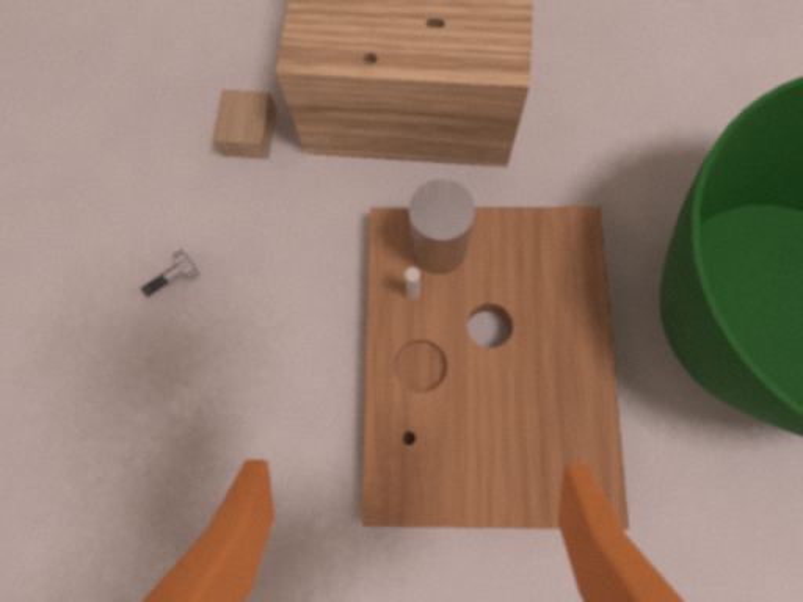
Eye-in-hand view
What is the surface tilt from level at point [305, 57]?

0 deg

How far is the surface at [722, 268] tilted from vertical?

90 deg

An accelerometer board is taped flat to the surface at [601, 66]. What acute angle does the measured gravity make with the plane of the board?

90 deg

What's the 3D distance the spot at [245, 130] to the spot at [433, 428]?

6 inches

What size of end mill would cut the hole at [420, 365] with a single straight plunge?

1 inch

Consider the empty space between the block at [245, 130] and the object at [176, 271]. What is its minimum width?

2 inches

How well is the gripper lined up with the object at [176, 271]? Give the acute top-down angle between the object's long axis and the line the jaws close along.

36 deg

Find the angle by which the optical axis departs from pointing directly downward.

16 deg

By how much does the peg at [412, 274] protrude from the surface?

1 inch

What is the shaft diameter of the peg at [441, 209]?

1 inch

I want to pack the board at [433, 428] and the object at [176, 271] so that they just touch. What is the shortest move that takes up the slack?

3 inches

